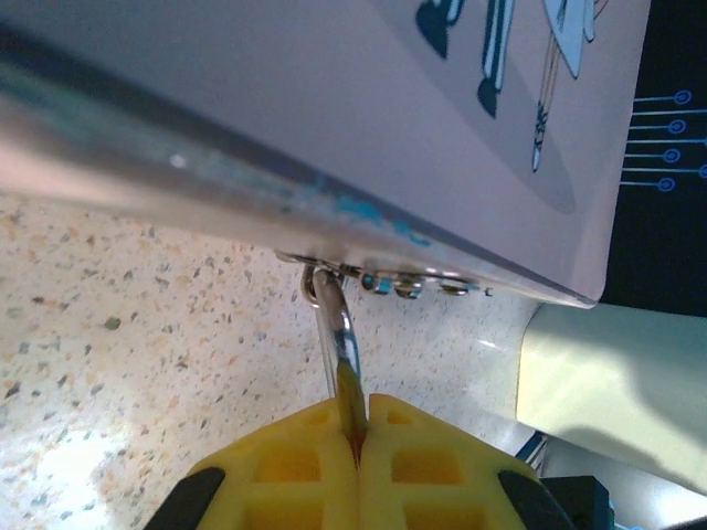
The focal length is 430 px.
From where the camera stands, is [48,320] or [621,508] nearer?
[48,320]

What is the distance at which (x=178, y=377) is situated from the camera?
4.78 inches

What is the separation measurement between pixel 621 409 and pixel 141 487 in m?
0.405

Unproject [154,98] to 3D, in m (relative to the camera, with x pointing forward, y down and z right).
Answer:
(0.036, -0.014, -0.017)

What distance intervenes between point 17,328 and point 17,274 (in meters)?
0.011

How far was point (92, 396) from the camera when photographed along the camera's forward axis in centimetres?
10.3

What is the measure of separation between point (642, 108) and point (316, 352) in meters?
0.610

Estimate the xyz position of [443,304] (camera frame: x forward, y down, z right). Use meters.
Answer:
(0.260, 0.024, 0.054)

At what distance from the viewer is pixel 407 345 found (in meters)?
0.230

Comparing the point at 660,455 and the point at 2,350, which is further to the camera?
the point at 660,455

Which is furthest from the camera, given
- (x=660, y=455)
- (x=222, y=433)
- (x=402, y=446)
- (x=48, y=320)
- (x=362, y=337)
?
(x=660, y=455)

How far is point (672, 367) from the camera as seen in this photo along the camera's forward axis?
36.0 centimetres

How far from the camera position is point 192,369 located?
0.125 metres

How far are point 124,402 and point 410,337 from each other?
15.2cm

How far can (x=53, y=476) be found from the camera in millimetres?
99

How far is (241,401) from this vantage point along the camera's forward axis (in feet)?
0.465

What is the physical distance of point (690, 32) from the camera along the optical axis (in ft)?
1.768

